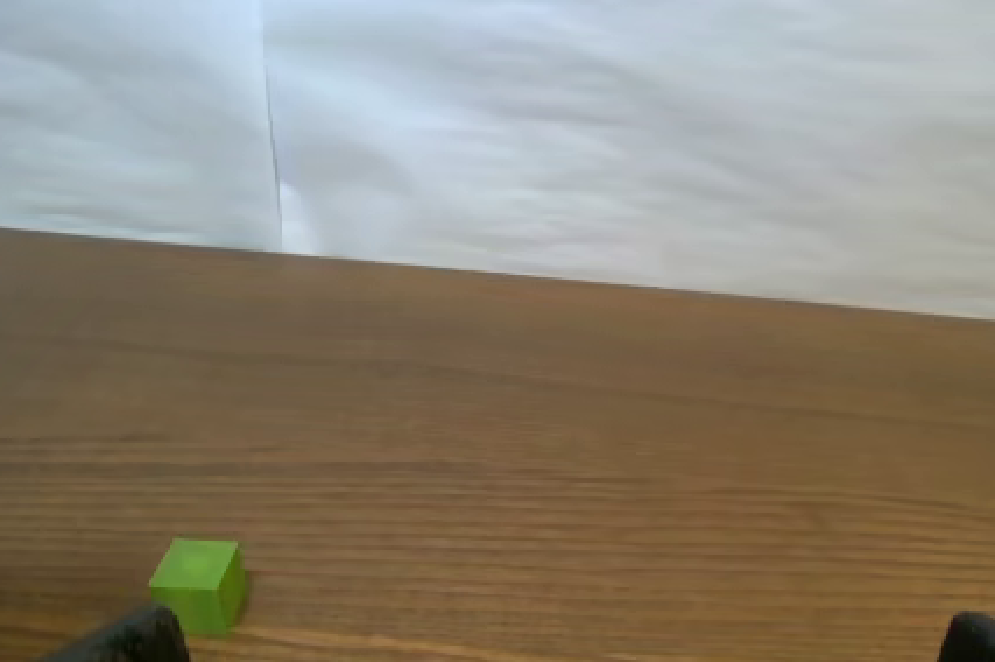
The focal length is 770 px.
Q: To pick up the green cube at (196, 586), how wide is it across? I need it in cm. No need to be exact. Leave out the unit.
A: 4
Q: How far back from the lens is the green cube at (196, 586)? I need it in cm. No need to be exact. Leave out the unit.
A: 30
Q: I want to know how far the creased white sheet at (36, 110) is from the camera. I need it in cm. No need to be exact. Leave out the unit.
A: 58
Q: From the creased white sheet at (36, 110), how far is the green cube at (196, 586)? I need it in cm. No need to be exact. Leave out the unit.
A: 48
